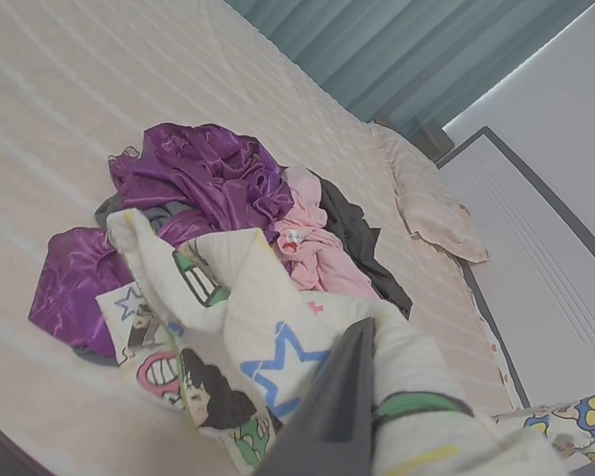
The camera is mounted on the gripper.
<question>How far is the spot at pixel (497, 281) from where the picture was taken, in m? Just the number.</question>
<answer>0.884</answer>
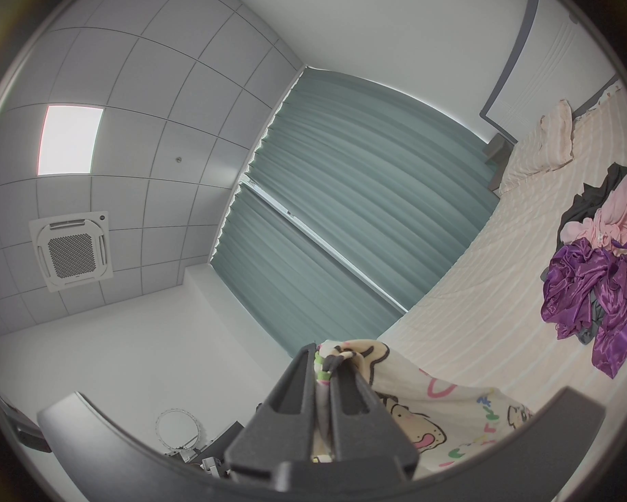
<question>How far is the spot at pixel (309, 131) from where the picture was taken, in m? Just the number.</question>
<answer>1.754</answer>
